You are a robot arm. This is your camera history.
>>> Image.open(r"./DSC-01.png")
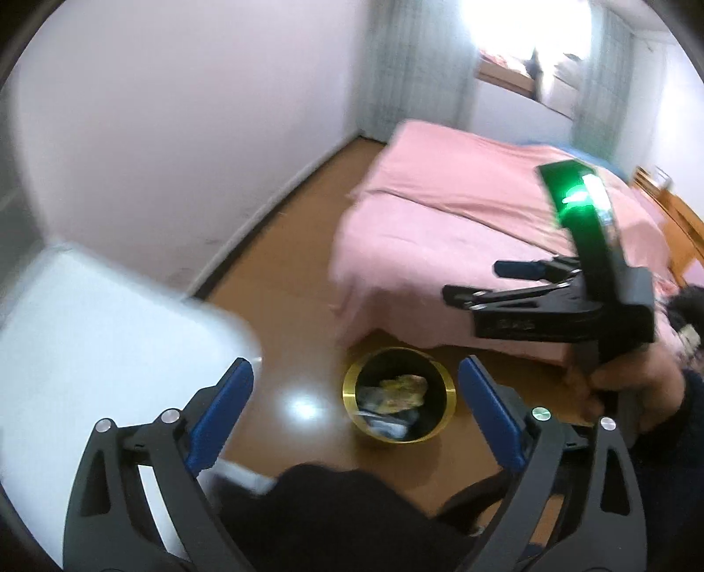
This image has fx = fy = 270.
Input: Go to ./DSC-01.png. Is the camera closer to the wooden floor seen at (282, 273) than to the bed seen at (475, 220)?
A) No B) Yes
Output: A) No
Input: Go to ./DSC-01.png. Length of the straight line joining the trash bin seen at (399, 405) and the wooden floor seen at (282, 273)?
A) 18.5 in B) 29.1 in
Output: B) 29.1 in
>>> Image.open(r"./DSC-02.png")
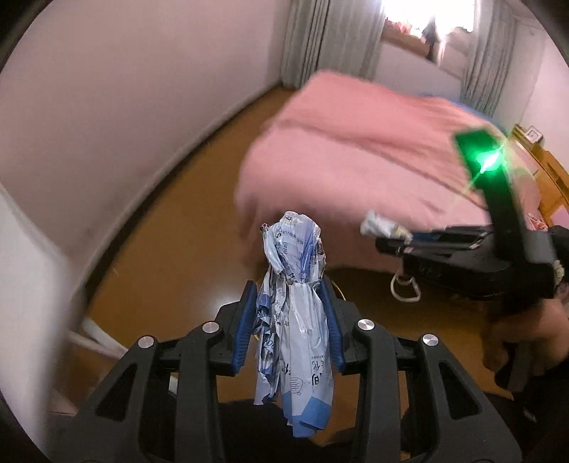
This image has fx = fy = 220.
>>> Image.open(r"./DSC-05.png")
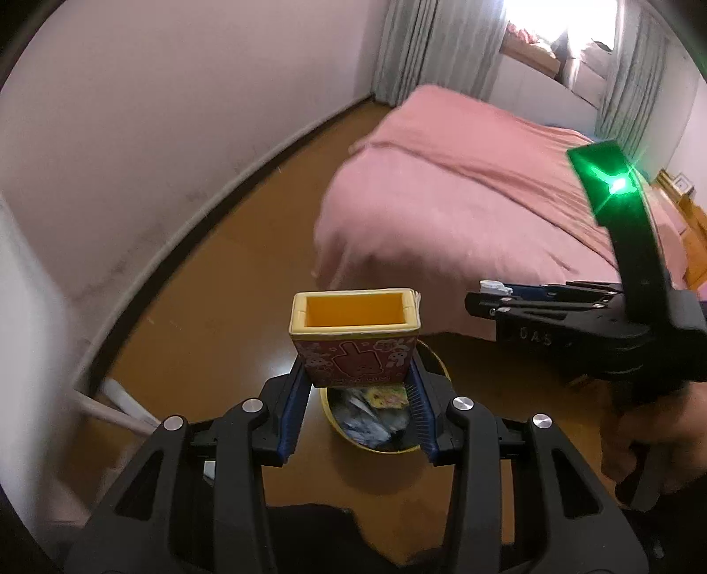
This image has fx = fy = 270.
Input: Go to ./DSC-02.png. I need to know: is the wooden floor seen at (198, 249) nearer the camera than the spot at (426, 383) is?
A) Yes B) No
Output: B) No
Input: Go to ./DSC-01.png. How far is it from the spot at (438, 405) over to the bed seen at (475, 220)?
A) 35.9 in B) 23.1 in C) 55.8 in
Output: B) 23.1 in
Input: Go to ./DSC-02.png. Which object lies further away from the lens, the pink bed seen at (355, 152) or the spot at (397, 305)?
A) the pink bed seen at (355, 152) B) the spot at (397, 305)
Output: B) the spot at (397, 305)
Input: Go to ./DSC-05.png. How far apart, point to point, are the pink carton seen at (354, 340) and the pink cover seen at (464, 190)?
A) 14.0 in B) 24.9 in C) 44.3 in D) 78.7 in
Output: B) 24.9 in
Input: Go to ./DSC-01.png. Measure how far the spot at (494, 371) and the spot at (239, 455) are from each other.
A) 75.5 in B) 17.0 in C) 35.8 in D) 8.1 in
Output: C) 35.8 in
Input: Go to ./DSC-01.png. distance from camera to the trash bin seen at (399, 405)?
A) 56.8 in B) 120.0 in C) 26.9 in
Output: C) 26.9 in
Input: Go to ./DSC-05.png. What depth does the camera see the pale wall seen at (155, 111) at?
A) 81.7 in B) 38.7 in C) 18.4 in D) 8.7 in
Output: C) 18.4 in
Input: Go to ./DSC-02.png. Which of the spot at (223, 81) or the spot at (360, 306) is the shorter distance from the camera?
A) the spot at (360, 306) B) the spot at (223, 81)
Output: A) the spot at (360, 306)
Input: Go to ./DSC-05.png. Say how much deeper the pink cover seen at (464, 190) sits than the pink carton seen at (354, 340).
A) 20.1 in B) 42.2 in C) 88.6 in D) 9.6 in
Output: A) 20.1 in
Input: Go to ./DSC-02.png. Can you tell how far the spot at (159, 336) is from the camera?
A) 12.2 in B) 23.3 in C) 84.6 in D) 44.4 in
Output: B) 23.3 in
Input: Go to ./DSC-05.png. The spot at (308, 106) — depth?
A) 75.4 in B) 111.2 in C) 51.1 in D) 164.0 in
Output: C) 51.1 in
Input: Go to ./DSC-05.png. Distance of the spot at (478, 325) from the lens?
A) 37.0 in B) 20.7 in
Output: B) 20.7 in
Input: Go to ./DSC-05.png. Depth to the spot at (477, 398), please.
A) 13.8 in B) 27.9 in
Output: B) 27.9 in
